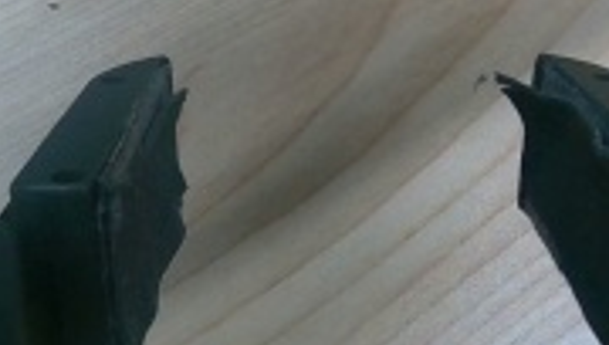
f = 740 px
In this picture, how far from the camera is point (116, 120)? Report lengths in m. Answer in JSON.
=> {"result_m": 0.092}
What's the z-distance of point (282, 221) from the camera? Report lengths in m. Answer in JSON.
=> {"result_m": 0.150}
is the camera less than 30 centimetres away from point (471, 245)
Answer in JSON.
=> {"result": true}
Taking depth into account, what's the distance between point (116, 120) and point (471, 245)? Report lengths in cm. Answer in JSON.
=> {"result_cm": 8.4}
